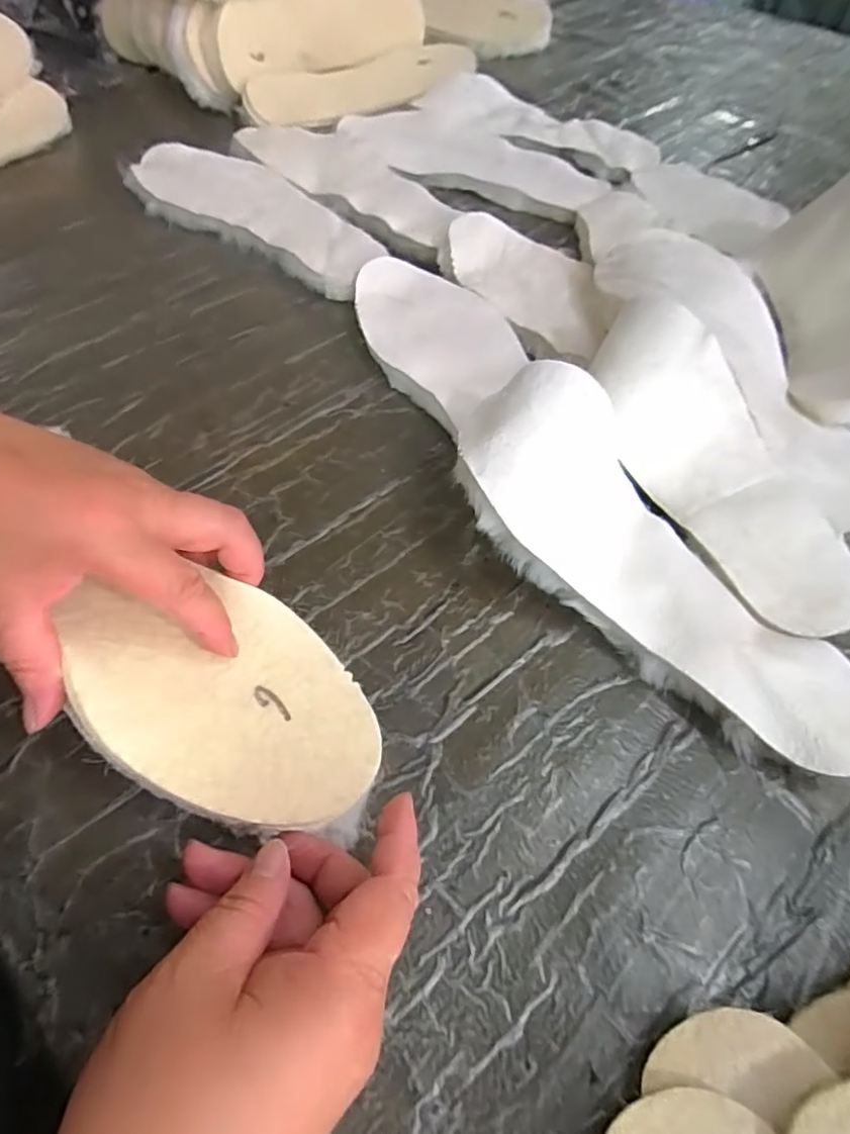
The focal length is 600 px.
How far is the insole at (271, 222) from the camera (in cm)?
51.5
